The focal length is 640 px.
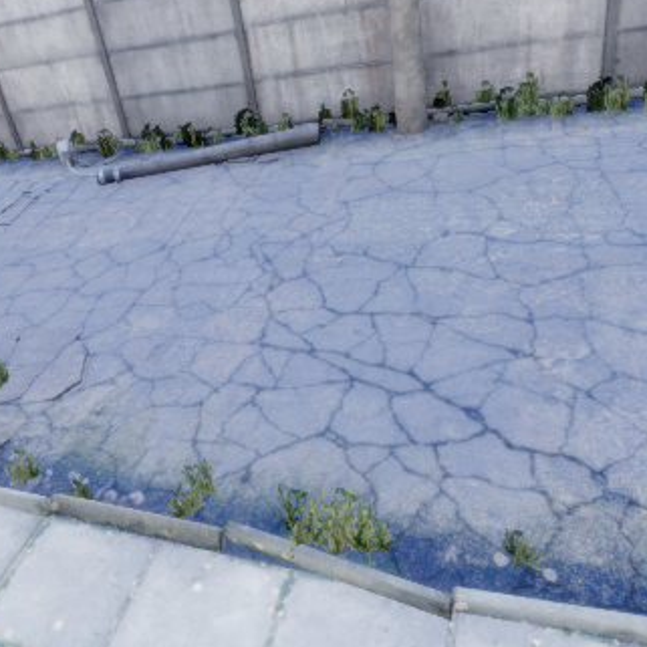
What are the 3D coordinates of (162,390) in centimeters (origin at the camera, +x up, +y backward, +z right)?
(-64, -608, -158)

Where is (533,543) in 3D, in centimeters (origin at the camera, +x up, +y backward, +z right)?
(-136, -444, 125)

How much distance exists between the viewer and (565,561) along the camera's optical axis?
4320mm

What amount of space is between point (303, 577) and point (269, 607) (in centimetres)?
30

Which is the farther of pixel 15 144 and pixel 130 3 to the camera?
pixel 15 144

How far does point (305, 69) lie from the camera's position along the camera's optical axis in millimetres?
11822

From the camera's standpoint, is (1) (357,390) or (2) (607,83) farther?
(2) (607,83)

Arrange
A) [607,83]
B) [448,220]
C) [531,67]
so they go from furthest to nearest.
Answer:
1. [531,67]
2. [607,83]
3. [448,220]

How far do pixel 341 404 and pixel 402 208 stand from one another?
12.6ft

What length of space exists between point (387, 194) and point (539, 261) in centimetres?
259

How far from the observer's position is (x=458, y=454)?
510 centimetres

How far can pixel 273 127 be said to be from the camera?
39.7 feet

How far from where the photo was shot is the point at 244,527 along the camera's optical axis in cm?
450

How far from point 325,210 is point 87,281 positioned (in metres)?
3.38

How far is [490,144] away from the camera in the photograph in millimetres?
10107

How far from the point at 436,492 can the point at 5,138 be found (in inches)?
539

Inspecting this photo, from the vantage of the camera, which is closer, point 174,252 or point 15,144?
point 174,252

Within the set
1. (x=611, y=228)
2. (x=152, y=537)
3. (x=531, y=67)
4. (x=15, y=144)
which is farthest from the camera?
(x=15, y=144)

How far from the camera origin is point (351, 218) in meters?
8.66

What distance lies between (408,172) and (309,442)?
18.1 ft

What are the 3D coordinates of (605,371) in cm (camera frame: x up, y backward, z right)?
(-37, -570, 216)

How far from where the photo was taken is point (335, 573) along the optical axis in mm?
4259

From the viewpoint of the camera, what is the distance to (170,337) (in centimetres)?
682
